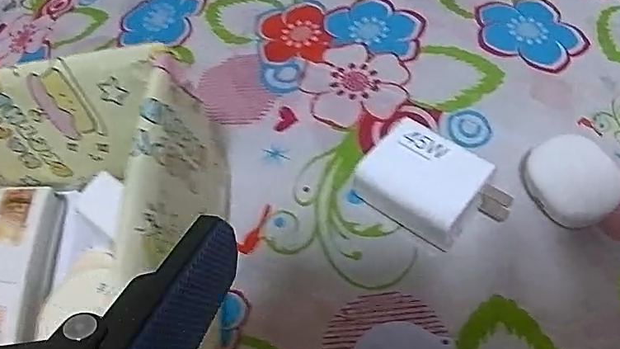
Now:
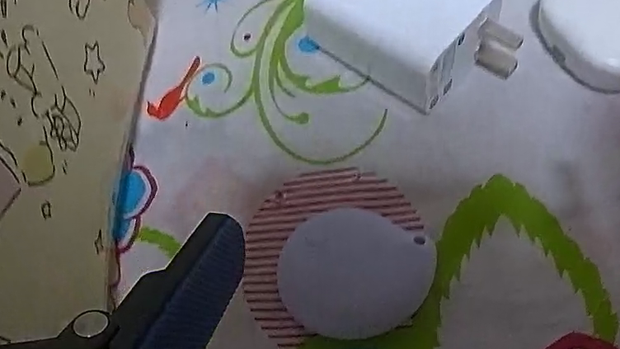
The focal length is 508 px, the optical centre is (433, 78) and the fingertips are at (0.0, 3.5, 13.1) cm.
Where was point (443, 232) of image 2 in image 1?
[460, 334]
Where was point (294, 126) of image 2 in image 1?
[351, 261]
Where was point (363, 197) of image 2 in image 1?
[403, 312]
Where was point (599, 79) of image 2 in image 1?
[569, 222]
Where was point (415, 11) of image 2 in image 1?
[436, 183]
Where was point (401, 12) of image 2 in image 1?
[426, 184]
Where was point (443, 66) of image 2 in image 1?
[457, 223]
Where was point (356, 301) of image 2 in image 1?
out of view
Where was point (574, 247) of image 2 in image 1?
[548, 341]
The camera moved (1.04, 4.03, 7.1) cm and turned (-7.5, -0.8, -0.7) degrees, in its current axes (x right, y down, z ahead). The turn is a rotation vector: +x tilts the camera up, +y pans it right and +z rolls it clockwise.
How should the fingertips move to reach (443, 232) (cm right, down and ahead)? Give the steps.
Match in image 1: (460, 334)
Lens distortion: too large to triangulate
Depth ~ 14.7 cm
Right of the camera = (x - centre x) * depth / focal length = (443 - 433) * 14.7 / 508 = 0.3 cm
Down from the camera = (y - centre y) * depth / focal length = (232 - 78) * 14.7 / 508 = 4.5 cm
From the fingertips = (right, down, depth) - fingertips = (0.3, 4.5, 14.7) - (0.0, 3.5, 13.1) = (0.3, 1.0, 1.6) cm
Between the fingers? maybe
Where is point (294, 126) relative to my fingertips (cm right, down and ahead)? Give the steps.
Match in image 1: (351, 261)
Lens distortion: small
Without the rotation = (351, 261) rotated by (7.5, 0.8, 0.7) degrees = (359, 188)
Shift in x = 359 - 294 = 65 px
Pixels from centre = 359 - 433 = -74 px
Depth = (focal length * move right - pixels from centre * move ahead) / shift = (508 * 1.04 - (-74) * 7.1) / 65 = (528.32 - (-525.4)) / 65 = 1053.72 / 65 = 16.2 cm
Right of the camera ~ -4.6 cm
Down from the camera ~ 1.6 cm
From the fingertips = (right, down, depth) - fingertips = (-4.6, 1.6, 16.2) - (0.0, 3.5, 13.1) = (-4.6, -1.9, 3.1) cm
Between the fingers? no
